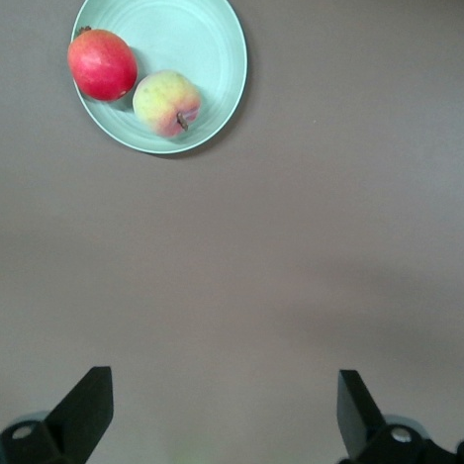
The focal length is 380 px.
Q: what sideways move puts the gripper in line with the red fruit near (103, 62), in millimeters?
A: 163 millimeters left
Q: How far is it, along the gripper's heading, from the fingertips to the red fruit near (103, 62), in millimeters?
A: 314 millimeters
